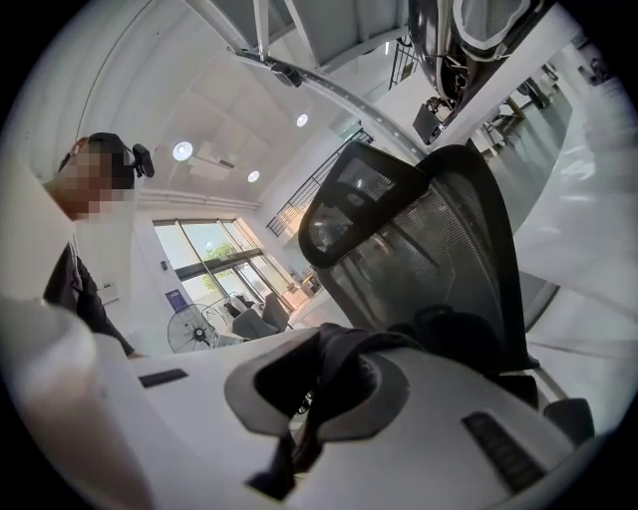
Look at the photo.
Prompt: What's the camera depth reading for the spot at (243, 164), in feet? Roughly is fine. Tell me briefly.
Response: 15ft.

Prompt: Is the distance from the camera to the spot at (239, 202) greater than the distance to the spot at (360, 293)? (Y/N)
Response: Y

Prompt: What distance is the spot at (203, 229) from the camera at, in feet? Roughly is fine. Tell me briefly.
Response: Estimated at 14ft.

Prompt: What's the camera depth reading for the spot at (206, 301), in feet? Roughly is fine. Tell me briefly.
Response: Close to 9ft.

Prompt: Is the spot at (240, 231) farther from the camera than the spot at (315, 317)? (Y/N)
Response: Y

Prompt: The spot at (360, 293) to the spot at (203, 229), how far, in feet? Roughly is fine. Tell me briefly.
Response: ~18ft

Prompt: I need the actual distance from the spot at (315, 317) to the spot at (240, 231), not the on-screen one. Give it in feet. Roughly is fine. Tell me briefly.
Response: They're about 15ft apart.

